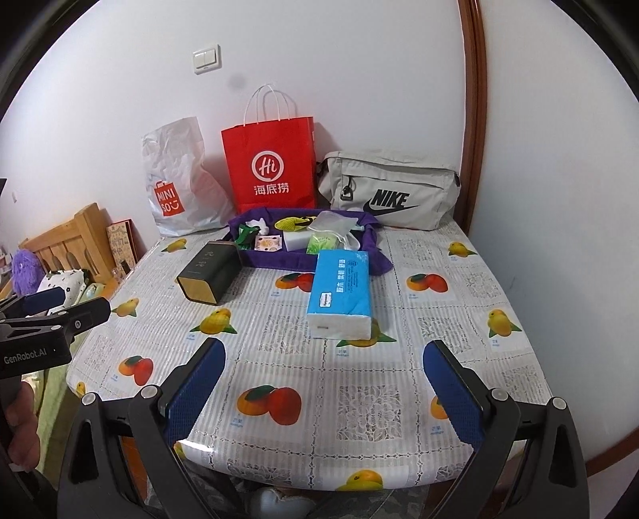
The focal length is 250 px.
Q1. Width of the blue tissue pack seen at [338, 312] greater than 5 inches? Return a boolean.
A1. False

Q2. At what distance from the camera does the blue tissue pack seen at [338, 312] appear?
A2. Estimated at 32.4 centimeters.

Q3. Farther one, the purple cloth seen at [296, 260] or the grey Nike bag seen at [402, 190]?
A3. The grey Nike bag is the more distant one.

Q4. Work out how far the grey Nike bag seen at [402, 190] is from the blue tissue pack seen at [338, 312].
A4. roughly 38.9 centimeters

